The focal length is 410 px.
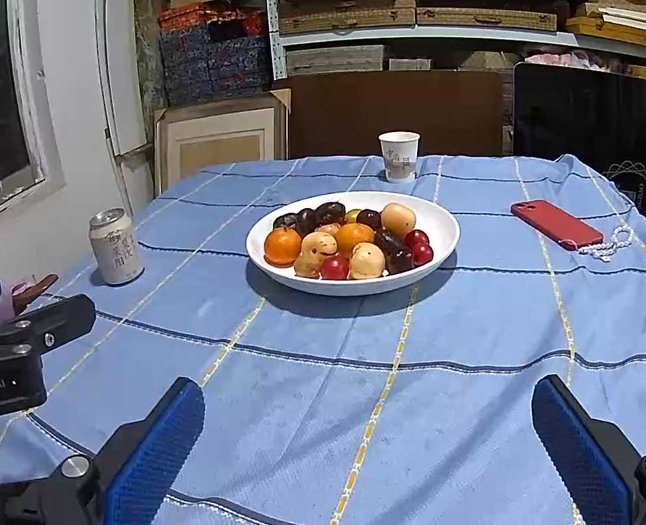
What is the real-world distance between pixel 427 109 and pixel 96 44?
4.522 ft

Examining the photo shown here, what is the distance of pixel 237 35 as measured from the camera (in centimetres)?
166.6

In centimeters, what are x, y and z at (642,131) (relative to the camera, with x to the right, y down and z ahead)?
(115.6, -49.5, 111.2)

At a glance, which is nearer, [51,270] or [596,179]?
[596,179]

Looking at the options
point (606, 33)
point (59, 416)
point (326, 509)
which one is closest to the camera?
point (326, 509)

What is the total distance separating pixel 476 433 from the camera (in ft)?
0.848

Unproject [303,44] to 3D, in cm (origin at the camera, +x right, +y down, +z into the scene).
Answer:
(-9.8, -87.4, 148.9)

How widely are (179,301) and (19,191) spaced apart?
127.1 cm

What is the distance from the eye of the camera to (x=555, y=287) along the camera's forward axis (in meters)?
0.396

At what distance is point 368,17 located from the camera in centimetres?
132.9

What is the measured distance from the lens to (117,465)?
0.242 ft

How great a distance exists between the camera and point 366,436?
275mm

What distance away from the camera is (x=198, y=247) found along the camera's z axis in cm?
58.1

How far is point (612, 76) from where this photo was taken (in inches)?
42.41

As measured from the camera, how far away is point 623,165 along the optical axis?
1187 millimetres

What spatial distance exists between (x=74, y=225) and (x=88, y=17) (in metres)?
0.853

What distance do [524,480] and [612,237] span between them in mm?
409

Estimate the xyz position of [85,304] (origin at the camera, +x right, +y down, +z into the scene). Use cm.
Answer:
(-11.1, 1.9, 16.8)

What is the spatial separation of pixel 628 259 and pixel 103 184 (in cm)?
176.1

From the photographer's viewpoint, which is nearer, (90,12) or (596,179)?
(596,179)

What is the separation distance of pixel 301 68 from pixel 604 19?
1203mm

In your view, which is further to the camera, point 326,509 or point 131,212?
point 131,212

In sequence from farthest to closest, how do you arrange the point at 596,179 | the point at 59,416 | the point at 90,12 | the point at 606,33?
1. the point at 90,12
2. the point at 606,33
3. the point at 596,179
4. the point at 59,416
